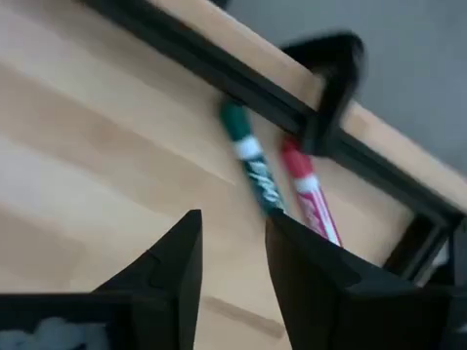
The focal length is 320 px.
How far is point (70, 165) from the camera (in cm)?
21.3
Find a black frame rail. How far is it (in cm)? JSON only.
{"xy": [442, 227], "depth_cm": 26.0}
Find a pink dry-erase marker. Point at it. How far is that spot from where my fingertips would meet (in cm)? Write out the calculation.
Where the fingertips would meet: at (240, 225), depth ≈ 10.9 cm
Pink dry-erase marker: at (299, 166), depth ≈ 23.4 cm
Forward = object depth - fingertip depth = 23.4 - 10.9 = 12.5 cm
Right of the fingertips ≈ 5.6 cm
Down from the fingertips ≈ -2.2 cm
Straight-line distance = √(forward² + right² + down²) = √(12.5² + 5.6² + (-2.2)²) = 13.9 cm
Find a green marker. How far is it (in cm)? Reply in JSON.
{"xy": [248, 151], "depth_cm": 22.0}
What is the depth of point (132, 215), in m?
0.229
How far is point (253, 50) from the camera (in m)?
0.206
